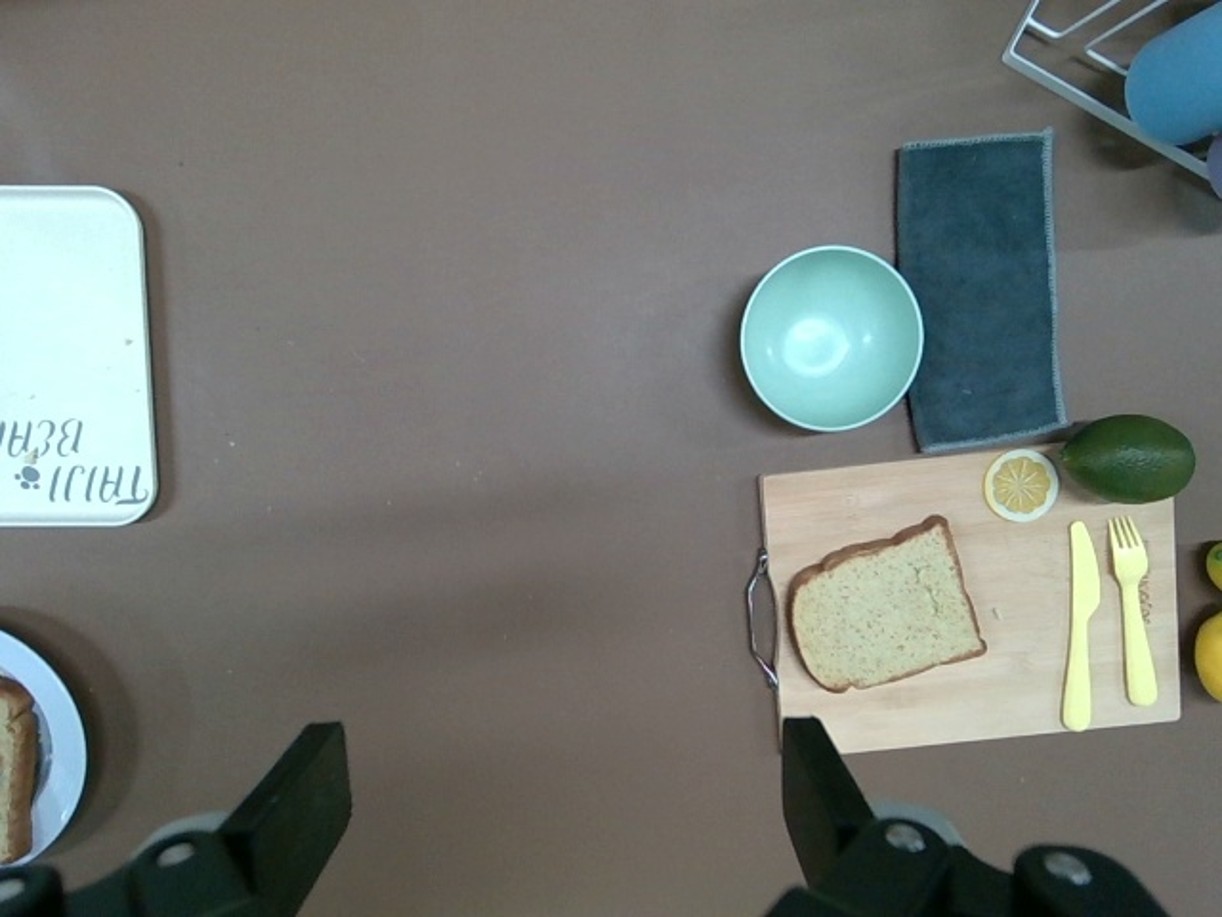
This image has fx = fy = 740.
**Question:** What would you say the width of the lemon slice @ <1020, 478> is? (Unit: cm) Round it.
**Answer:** 6cm wide.

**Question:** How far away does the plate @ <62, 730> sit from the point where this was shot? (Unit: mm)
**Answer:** The depth is 583mm.

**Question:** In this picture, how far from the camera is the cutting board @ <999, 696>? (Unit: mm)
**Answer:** 602mm or so.

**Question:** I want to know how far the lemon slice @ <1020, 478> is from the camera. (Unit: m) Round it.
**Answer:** Maybe 0.58m.

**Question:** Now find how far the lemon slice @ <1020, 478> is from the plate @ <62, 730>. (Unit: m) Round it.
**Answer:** About 0.79m.

